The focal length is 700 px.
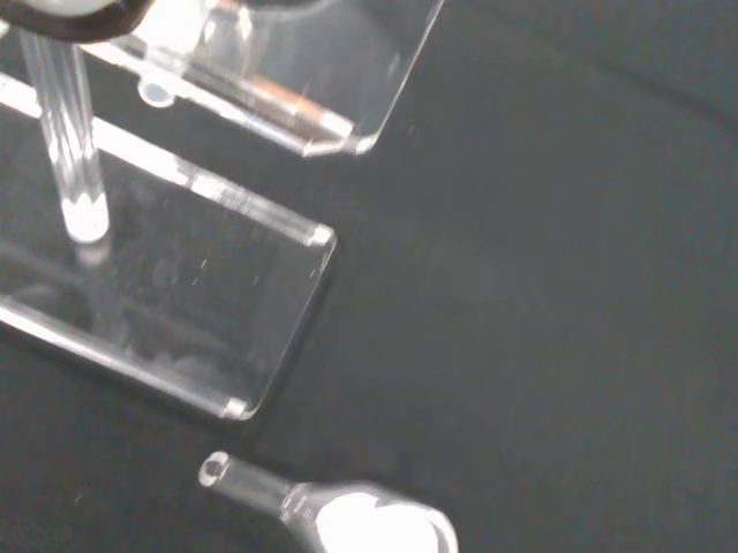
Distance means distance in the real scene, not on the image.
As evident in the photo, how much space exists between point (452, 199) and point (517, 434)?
4.87 inches

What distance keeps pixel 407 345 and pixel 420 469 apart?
0.056 meters

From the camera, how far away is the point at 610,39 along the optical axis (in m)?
0.447

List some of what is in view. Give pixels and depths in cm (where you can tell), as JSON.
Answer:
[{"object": "post", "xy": [68, 151]}, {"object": "white bulb", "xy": [356, 523], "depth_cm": 28.1}]

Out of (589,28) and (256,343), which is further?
(589,28)

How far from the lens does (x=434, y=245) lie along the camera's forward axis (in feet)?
1.159

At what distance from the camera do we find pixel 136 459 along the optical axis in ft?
0.910

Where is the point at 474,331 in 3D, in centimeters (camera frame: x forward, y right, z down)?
(34.0, 4.9, 2.6)

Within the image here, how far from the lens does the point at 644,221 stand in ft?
1.296

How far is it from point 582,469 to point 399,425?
0.089 metres

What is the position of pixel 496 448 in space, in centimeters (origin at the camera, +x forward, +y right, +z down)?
(31.8, 5.6, 7.7)

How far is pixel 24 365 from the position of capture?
281 mm

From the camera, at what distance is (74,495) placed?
26.7 cm

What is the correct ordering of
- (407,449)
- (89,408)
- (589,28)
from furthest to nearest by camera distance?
(589,28) → (407,449) → (89,408)

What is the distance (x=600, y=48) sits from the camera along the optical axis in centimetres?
44.1

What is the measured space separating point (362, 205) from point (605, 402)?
0.153m

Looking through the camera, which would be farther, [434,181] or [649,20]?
[649,20]

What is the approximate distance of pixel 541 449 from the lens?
12.75 inches
